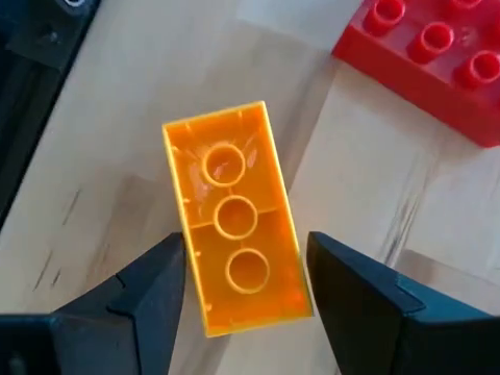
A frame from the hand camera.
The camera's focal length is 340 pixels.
If the red block at [458, 57] were mistakenly moved to exactly where the upturned yellow-orange block at [235, 218] is, would it shift to the right or left?
left
Sweeping a vertical line from the image's left edge toward its right, would it reach the upturned yellow-orange block at [235, 218] before the red block at [458, 57]?
yes
